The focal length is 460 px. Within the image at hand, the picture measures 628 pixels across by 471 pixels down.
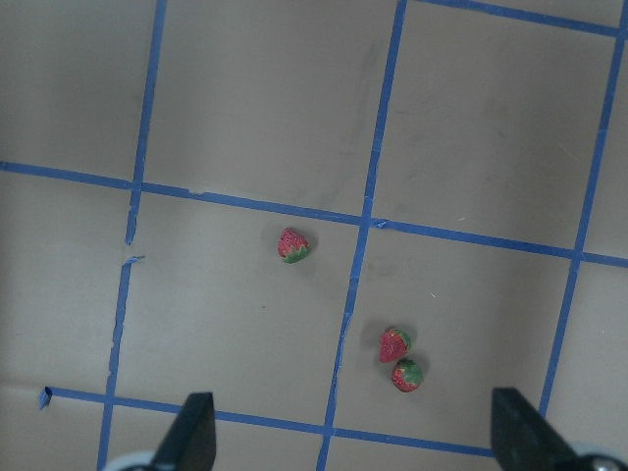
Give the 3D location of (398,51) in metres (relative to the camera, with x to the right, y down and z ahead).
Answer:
(0.086, -0.192, 0.471)

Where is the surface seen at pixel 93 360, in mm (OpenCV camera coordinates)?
(-241, 134, 494)

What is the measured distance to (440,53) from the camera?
0.472 meters

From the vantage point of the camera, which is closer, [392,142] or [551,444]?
[551,444]

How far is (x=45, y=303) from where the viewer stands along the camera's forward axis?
0.487 meters

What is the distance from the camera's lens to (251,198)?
483mm

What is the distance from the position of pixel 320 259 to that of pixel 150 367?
22.0 centimetres

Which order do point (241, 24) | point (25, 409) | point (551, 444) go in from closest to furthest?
1. point (551, 444)
2. point (241, 24)
3. point (25, 409)

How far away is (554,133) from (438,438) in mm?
359

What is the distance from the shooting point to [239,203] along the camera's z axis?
0.483 m

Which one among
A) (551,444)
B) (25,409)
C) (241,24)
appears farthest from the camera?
(25,409)

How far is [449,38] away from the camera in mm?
471

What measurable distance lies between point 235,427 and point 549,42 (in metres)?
0.535

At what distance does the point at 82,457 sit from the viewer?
0.505 metres

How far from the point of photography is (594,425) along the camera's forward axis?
51.9 cm

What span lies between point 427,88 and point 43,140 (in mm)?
403

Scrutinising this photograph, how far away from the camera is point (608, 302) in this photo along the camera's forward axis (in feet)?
1.657

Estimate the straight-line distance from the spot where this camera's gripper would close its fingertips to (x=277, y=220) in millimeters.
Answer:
338

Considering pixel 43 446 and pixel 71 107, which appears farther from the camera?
pixel 43 446

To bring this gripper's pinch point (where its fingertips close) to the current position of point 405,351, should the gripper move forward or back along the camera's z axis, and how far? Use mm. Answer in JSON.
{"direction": "forward", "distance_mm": 321}

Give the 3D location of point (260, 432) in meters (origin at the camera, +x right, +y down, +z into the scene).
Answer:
(-0.061, 0.218, 0.509)

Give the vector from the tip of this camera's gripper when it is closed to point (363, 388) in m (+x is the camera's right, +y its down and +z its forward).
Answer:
(0.041, 0.111, 0.347)

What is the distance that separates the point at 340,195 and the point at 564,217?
246mm

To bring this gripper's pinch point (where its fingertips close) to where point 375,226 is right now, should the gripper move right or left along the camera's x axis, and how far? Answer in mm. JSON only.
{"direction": "right", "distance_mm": 52}

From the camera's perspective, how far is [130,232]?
482 millimetres

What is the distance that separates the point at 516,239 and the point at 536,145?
0.336ft
